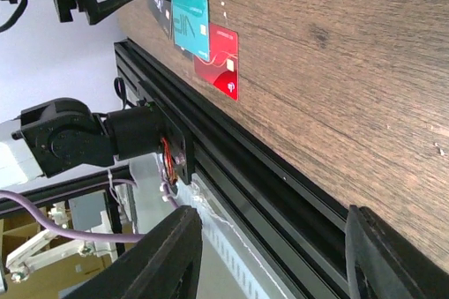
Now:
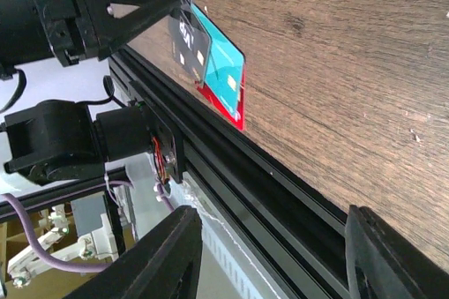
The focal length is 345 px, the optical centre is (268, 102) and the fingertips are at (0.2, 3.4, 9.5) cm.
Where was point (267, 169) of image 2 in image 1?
[280, 174]
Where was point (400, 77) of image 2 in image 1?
[426, 92]
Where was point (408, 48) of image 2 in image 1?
[436, 65]
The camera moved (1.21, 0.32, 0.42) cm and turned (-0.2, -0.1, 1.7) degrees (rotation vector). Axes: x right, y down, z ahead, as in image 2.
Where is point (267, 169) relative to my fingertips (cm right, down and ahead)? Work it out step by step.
Match in image 1: (280, 174)
Lens distortion: small
Corrected for the turn = (280, 174) rotated by (0.2, 0.1, -1.7) degrees = (283, 172)
Shift in x = 283 − 267 = 16 px
Pixels from centre = 283 − 268 = 15 px
Depth = (focal length × move right − pixels from centre × move ahead) ÷ shift = (345 × 1.21 − 15 × 0.42) ÷ 16 = (417.45 − 6.3) ÷ 16 = 411.15 ÷ 16 = 25.7 cm
Right of the camera = (x − centre x) × depth ÷ focal length = (267 − 268) × 25.7 ÷ 345 = -0.1 cm
Down from the camera = (y − centre y) × depth ÷ focal length = (169 − 102) × 25.7 ÷ 345 = 5.0 cm
Offset = (right, down, depth) − fingertips = (-0.1, 5.0, 25.7) − (0.2, 3.4, 9.5) = (-0.3, 1.6, 16.2) cm
Would closing now pinch that exact spot? no
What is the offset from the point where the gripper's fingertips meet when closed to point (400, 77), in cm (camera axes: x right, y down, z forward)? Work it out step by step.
Match in image 1: (426, 92)
Lens distortion: small
Corrected for the turn = (426, 92) rotated by (0.2, 0.1, -1.7) degrees = (426, 86)
Shift in x = 426 − 400 = 26 px
Pixels from centre = 426 − 268 = 158 px
Depth = (focal length × move right − pixels from centre × move ahead) ÷ shift = (345 × 1.21 − 158 × 0.42) ÷ 26 = (417.45 − 66.36) ÷ 26 = 351.09 ÷ 26 = 13.5 cm
Right of the camera = (x − centre x) × depth ÷ focal length = (400 − 268) × 13.5 ÷ 345 = 5.2 cm
Down from the camera = (y − centre y) × depth ÷ focal length = (77 − 102) × 13.5 ÷ 345 = -1.0 cm
Offset = (right, down, depth) − fingertips = (5.2, -1.0, 13.5) − (0.2, 3.4, 9.5) = (5.0, -4.4, 4.0) cm
Would closing now pinch that exact spot? no
